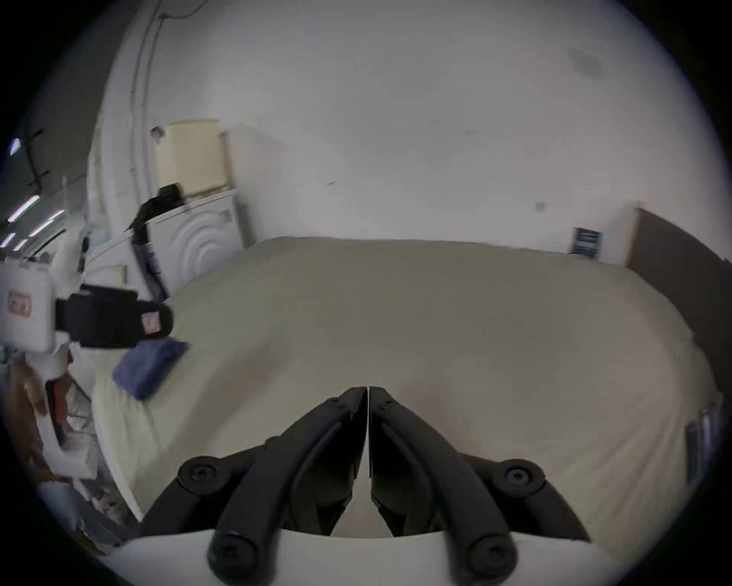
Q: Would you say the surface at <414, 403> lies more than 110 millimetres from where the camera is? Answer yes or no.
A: Yes
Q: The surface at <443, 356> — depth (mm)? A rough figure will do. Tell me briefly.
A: 335 millimetres or so.
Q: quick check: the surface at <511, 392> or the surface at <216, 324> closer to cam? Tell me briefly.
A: Going with the surface at <511, 392>.
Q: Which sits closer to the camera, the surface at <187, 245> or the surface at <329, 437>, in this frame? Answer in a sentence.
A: The closer one is the surface at <329, 437>.
